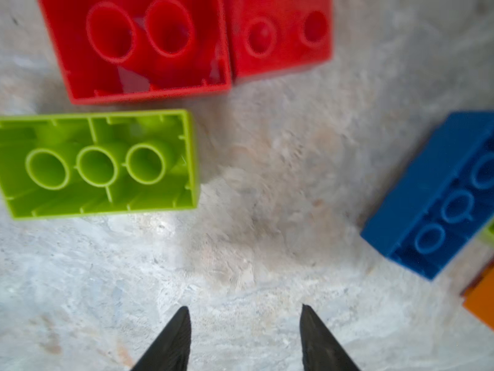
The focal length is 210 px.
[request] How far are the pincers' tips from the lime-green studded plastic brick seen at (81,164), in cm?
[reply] about 9 centimetres
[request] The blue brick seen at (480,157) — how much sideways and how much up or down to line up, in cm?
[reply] right by 9 centimetres, up by 6 centimetres
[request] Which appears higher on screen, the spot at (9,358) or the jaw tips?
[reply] the jaw tips
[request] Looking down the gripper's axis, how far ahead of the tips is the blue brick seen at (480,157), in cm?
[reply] about 2 centimetres
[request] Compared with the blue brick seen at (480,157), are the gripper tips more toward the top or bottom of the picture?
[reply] bottom
